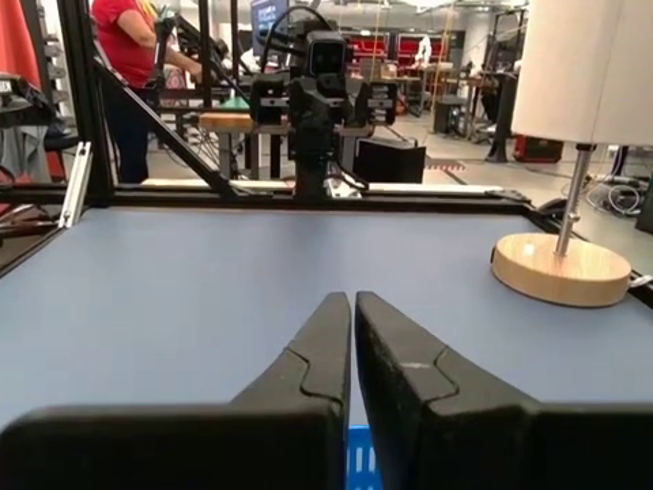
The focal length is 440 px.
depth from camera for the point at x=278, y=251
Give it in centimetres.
58.4 centimetres
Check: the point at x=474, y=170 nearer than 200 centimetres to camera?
No
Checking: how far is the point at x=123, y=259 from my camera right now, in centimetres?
54.3 centimetres
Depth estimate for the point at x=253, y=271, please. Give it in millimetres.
525 millimetres
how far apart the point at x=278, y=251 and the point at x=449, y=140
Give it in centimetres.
510.8 centimetres
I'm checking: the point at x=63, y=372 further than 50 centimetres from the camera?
No
